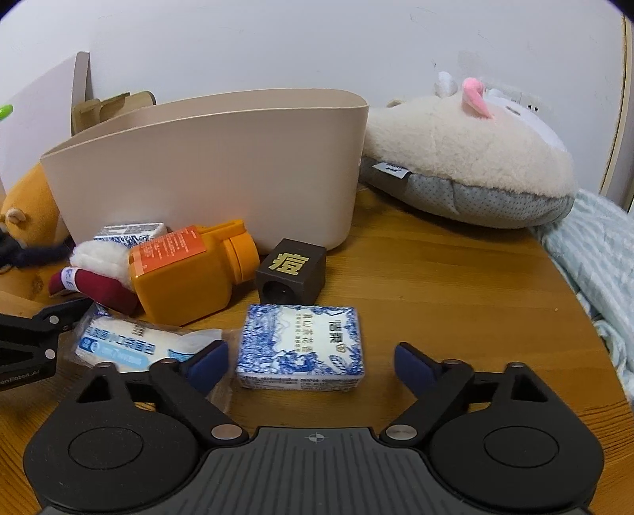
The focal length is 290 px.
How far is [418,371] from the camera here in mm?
107

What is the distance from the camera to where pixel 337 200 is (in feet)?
0.66

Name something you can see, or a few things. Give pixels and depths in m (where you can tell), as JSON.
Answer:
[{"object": "wooden table", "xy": [456, 301], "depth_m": 0.198}, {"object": "blue-patterned soap box", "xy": [301, 349], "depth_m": 0.133}, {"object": "container", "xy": [206, 174], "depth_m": 0.172}, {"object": "white plush pillow", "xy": [468, 159], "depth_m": 0.206}, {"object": "orange plush toy", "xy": [28, 206]}]

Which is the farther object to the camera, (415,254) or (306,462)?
(415,254)

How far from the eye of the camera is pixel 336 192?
0.20 meters

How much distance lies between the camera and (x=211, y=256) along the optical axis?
0.530 feet

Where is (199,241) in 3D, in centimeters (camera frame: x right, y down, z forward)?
(-6.8, -2.1, 16.1)

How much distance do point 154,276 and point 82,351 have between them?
0.07m

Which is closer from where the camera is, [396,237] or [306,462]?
[306,462]

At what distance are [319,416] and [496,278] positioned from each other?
0.19m

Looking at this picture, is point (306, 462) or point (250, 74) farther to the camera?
point (250, 74)

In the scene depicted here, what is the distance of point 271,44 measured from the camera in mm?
377

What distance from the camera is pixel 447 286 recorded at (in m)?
0.21

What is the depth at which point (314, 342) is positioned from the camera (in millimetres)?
136

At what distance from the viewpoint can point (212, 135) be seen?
15.4 cm

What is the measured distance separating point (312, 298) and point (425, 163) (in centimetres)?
15.6

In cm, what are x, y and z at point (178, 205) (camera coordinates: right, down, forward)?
(-9.7, -5.0, 18.6)

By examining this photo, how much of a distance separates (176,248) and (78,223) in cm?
13.9
